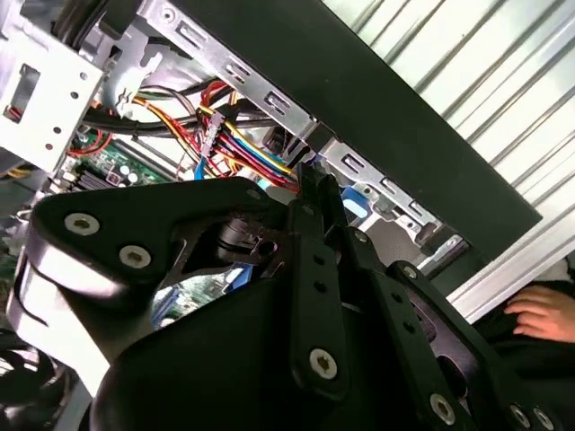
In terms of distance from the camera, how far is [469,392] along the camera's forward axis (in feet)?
0.302

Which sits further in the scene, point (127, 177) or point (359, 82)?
point (127, 177)

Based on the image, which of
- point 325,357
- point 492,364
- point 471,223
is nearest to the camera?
point 325,357

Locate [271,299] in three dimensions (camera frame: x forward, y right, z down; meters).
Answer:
(0.085, -0.003, 0.020)

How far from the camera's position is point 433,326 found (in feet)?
0.356

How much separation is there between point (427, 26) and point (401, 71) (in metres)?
0.040

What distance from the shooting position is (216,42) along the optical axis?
0.472 ft

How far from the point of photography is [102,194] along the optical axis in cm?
8.0

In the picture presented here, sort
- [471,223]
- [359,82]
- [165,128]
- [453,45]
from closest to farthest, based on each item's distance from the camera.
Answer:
[359,82] → [471,223] → [165,128] → [453,45]

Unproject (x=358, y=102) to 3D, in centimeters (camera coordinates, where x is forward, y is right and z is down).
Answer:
(15.5, 3.2, -4.9)

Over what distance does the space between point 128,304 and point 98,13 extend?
0.486 ft

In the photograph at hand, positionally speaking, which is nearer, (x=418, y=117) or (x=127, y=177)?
(x=418, y=117)

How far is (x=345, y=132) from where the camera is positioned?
162 millimetres

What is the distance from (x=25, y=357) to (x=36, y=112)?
0.316 metres

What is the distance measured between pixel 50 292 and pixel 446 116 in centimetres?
35.5

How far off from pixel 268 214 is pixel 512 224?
0.486 ft

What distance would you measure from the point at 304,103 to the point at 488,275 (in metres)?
0.397

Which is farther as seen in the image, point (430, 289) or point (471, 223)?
point (471, 223)

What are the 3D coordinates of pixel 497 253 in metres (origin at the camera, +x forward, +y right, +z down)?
(0.199, 0.119, 0.023)

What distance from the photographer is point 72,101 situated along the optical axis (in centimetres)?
15.8

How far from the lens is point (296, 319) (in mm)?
71

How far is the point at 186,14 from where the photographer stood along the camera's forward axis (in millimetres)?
138

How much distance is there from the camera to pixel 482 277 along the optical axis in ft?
1.449
